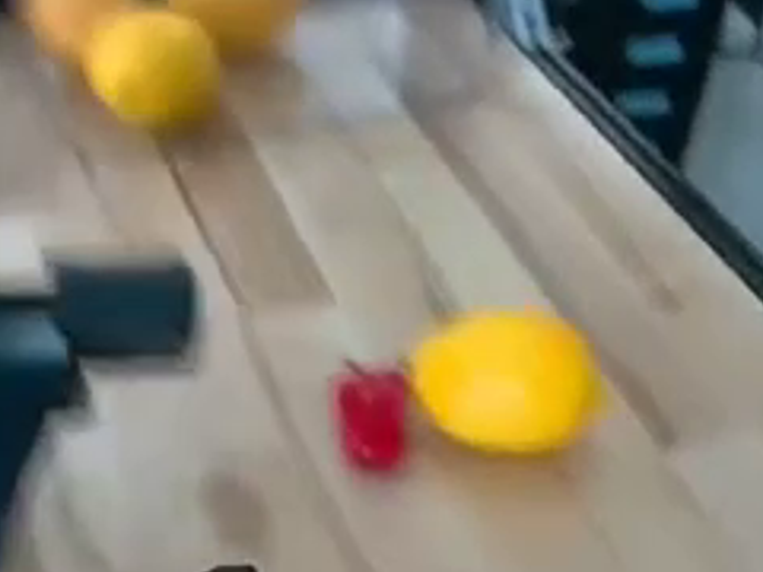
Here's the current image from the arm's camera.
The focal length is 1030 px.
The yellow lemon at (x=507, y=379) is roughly 7 centimeters across.
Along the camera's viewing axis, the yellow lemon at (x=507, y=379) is 35 centimeters out.
